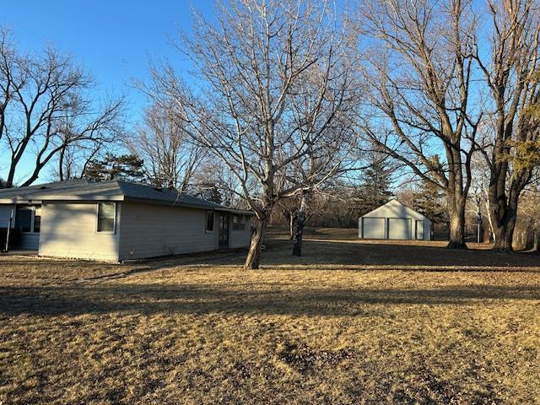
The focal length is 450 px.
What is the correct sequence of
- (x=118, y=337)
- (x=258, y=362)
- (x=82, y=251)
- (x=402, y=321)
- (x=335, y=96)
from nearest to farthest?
(x=258, y=362) < (x=118, y=337) < (x=402, y=321) < (x=335, y=96) < (x=82, y=251)

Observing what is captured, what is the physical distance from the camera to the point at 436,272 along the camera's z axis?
13.2 meters

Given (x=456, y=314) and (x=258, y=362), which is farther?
(x=456, y=314)

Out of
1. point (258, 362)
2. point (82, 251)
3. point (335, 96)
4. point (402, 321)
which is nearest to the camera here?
point (258, 362)

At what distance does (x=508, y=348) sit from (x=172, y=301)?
5.18 metres

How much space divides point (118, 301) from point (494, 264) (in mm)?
13785

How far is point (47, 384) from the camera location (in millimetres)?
4016

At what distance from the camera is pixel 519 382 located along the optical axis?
4.18 meters

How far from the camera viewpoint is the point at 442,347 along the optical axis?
17.5 feet

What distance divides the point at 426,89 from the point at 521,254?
9.88 m

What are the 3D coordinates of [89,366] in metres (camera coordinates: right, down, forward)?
(-1.81, 1.65, 4.48)

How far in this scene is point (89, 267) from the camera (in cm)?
1279

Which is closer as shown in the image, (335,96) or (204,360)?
(204,360)

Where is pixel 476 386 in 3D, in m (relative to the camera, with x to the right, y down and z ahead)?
(1.90, 1.69, 4.11)

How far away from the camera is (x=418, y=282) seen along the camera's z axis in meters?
10.8

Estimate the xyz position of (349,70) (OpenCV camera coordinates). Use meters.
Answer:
(2.08, -3.44, 11.64)

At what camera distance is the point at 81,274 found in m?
11.4

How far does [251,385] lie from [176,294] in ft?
15.9

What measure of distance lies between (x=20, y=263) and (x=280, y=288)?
27.9 feet

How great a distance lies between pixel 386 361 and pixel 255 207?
24.5 ft

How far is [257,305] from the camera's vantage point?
299 inches

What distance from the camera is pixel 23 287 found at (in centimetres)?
916
